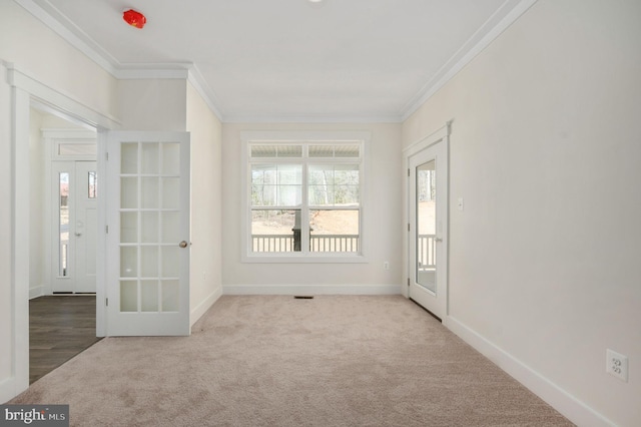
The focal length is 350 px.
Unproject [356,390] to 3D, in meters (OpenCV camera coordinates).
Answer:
(0.24, 1.21, 2.42)

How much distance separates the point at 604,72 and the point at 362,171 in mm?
3733

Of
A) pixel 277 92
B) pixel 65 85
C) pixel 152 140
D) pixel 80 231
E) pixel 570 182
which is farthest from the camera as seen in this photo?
pixel 80 231

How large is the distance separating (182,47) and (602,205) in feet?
11.2

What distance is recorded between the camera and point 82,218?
17.6 feet

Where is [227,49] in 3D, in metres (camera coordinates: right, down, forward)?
(-0.86, -1.51, 3.25)

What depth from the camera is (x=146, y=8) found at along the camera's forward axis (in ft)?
8.59

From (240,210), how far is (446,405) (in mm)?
3952

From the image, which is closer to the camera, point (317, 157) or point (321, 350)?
point (321, 350)

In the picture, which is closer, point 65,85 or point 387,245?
point 65,85

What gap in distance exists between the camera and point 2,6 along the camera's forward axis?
7.32ft

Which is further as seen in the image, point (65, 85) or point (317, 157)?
point (317, 157)

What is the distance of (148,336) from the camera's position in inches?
138

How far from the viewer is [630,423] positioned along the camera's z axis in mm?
1712

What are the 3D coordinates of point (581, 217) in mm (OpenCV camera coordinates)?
(1479, 20, 1994)

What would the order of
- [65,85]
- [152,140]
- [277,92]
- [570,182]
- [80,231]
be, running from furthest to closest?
[80,231] > [277,92] > [152,140] > [65,85] > [570,182]

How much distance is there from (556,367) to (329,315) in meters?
2.50

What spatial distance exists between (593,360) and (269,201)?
174 inches

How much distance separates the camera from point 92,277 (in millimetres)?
5332

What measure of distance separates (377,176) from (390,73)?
1.87 meters

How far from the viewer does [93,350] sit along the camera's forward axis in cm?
315

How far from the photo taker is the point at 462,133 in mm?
3453

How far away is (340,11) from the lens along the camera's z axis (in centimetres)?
266
